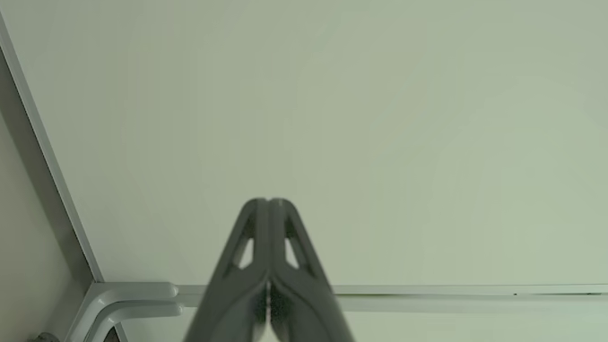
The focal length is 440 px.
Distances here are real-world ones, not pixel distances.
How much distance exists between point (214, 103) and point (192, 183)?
0.536 ft

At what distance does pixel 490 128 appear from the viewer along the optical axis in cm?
70.3

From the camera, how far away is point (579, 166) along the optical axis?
73.9 centimetres

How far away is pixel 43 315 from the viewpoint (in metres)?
0.795

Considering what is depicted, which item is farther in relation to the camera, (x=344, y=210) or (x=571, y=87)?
(x=344, y=210)

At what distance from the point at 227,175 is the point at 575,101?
1.767 ft

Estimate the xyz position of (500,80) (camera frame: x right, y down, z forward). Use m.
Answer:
(0.278, -0.129, 0.659)

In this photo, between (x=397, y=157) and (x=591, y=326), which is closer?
(x=397, y=157)

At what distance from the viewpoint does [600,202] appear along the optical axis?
0.783 m

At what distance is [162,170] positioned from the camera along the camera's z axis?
2.444ft

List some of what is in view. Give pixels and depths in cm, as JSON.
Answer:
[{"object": "pale wall panel", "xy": [398, 60], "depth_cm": 64.7}]

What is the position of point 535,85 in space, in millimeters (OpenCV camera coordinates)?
(329, -122, 663)

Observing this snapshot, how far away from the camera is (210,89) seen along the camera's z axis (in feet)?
2.183

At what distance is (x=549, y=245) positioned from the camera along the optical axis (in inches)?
33.15

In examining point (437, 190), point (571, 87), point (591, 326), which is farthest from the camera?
point (591, 326)

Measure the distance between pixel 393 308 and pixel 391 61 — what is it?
1.713 ft

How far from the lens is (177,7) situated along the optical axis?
0.598 metres

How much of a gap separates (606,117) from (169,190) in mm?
698
